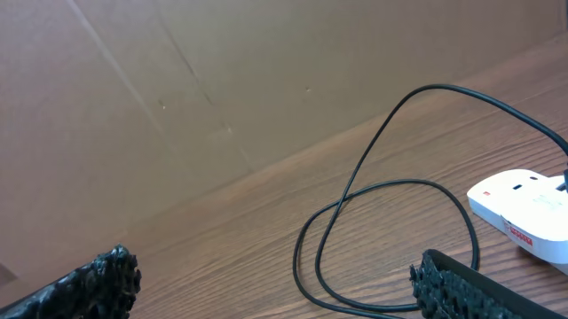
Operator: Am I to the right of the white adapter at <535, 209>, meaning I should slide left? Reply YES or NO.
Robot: NO.
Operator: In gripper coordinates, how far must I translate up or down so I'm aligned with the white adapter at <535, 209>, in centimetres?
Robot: Down by 5.3cm.
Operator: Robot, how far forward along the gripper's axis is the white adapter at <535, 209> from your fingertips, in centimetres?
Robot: 10.8cm.
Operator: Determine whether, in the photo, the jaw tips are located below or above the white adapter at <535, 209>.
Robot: Below.
